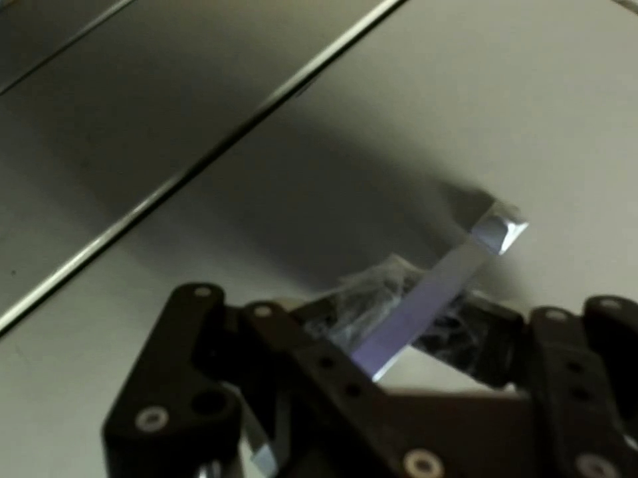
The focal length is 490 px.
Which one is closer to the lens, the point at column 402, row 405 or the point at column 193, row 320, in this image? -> The point at column 402, row 405.
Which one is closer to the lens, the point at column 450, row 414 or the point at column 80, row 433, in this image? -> The point at column 450, row 414.
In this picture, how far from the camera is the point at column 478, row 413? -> Approximately 0.092 metres.
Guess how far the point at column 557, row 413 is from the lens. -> Approximately 0.080 metres.
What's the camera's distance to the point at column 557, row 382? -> Approximately 0.089 metres.
